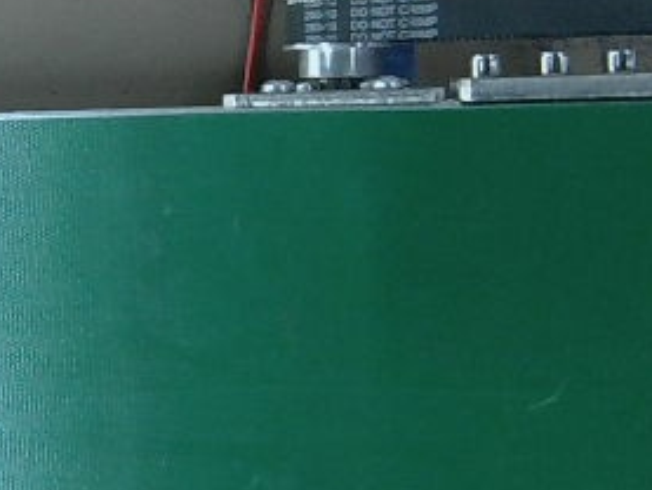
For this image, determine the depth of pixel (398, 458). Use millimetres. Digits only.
252

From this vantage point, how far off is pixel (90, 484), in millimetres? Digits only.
255

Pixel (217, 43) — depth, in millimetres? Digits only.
305

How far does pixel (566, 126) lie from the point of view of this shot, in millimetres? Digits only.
240

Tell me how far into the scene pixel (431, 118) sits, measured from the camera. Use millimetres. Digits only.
241

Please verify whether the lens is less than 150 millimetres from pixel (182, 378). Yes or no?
No.

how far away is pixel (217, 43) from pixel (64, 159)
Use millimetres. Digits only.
76

